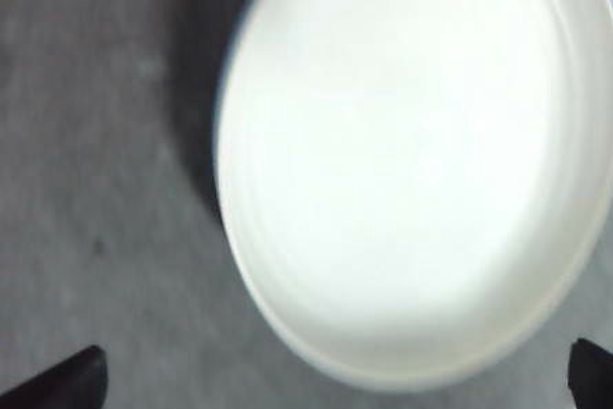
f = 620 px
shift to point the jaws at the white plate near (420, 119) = 3.3cm to the right, 1.4cm up
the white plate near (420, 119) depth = 26.8cm
